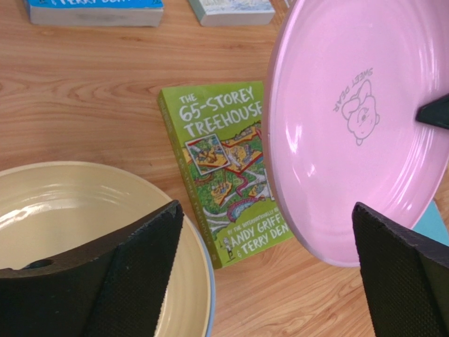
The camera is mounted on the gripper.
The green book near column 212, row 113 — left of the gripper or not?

yes

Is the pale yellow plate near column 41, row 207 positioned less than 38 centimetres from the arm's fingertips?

yes

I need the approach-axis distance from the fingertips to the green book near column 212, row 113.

about 18.8 centimetres

